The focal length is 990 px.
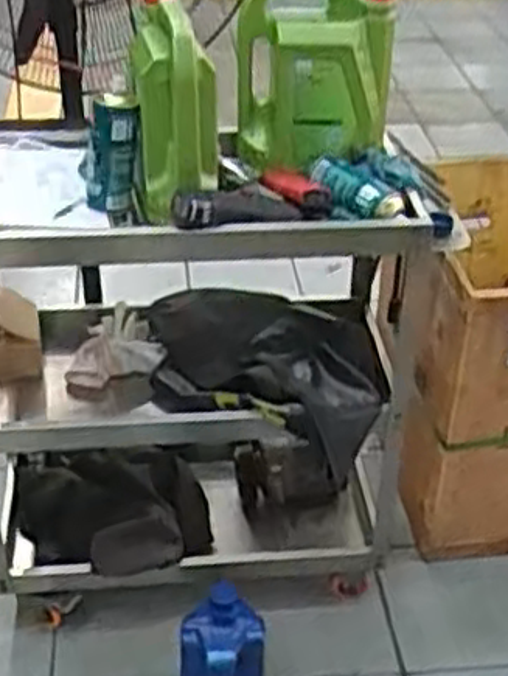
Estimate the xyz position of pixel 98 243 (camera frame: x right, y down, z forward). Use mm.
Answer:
(-217, -131, 1401)

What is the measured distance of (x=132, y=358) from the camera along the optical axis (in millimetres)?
1734

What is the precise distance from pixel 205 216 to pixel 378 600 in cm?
86.2

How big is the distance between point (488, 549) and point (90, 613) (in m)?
0.80

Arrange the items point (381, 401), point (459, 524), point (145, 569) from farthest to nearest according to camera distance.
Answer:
point (459, 524) → point (145, 569) → point (381, 401)

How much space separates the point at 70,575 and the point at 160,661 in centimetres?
22.3

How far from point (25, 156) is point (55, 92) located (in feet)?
1.10

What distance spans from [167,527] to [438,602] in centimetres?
55.8

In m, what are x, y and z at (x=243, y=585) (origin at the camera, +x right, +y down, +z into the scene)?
(-0.020, 0.457, 1.809)

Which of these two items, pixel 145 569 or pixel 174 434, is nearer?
pixel 174 434

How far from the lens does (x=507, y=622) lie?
1.86 metres

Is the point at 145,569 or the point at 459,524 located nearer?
the point at 145,569

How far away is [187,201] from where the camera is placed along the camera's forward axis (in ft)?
4.46

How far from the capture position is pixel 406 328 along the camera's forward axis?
1785 millimetres

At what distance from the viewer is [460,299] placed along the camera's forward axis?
166.9cm

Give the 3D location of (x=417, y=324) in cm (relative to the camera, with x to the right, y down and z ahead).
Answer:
(29.0, -2.4, 176.8)

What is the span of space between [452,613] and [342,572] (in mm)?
242

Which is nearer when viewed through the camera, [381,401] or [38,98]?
[381,401]

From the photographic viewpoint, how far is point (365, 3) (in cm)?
148.6

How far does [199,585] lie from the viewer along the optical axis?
1.78 meters

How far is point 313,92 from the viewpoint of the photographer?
1.54m

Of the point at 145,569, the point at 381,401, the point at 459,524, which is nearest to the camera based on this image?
the point at 381,401

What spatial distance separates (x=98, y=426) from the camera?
155.9cm
